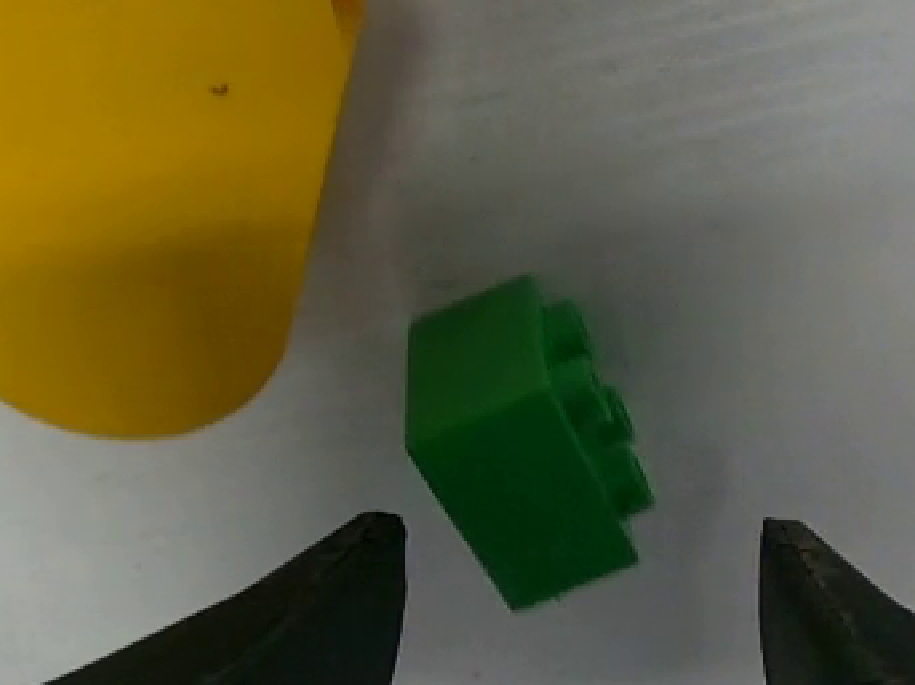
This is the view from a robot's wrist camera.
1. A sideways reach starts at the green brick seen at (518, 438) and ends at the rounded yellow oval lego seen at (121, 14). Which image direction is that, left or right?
Left.
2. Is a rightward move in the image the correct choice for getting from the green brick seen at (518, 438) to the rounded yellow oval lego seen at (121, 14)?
No.
